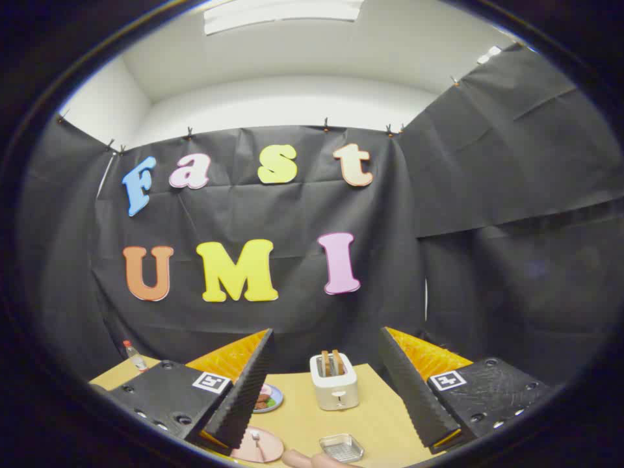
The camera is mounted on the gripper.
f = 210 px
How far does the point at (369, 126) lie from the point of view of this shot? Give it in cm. 117.7 centimetres
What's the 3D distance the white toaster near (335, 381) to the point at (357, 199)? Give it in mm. 906 millimetres
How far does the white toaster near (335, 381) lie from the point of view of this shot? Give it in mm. 423 millimetres
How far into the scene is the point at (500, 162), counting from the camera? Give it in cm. 44.0 centimetres
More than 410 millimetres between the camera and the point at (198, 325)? yes
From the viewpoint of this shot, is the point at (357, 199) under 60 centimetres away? no
